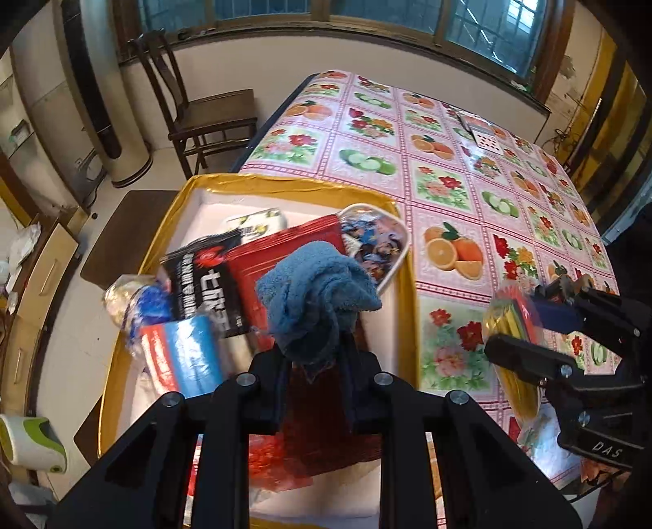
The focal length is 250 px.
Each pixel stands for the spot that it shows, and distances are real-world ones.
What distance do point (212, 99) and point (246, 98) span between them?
210 mm

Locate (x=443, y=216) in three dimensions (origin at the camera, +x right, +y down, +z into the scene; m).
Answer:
(0.177, -0.069, 0.305)

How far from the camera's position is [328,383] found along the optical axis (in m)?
0.138

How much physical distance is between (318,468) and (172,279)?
0.547 feet

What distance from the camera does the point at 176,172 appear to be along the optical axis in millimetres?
1468

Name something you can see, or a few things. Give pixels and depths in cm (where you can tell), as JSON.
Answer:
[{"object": "yellow-rimmed tray", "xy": [285, 184], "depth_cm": 25.6}, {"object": "crumpled blue cloth", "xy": [316, 291], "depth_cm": 9.6}, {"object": "red mesh bag", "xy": [318, 438]}, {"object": "wooden chair", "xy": [203, 110], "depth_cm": 99.4}, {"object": "clear pouch", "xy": [378, 244]}]

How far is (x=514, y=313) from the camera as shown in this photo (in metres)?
0.097

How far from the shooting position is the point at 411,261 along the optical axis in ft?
0.678

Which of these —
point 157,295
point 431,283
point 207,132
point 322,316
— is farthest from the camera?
point 207,132

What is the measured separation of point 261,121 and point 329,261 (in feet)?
5.207

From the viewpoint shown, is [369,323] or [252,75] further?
[252,75]

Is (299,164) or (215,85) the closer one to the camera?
(299,164)

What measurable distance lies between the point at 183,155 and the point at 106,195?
1018 millimetres

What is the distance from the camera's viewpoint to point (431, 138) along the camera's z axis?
1.367 feet

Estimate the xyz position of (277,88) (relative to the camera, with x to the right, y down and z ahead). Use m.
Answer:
(-0.205, -1.018, 1.160)

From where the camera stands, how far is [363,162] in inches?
13.42

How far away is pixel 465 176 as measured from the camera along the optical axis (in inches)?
14.12

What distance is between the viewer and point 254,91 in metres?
1.183
